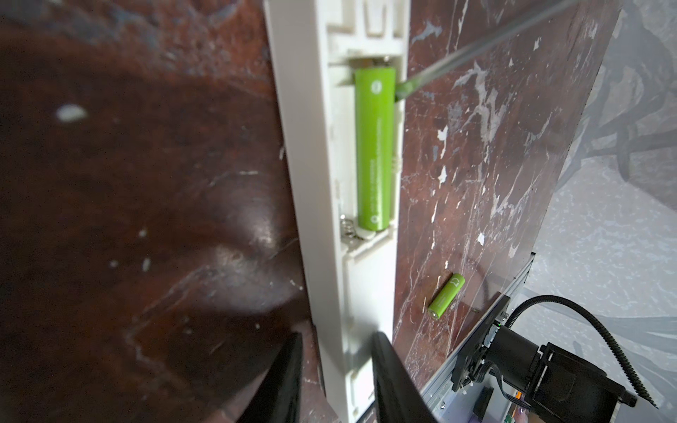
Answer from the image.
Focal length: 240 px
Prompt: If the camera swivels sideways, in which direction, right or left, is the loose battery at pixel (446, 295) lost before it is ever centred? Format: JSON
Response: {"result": "left"}

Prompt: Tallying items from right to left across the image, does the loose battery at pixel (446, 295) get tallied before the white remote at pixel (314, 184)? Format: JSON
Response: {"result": "yes"}

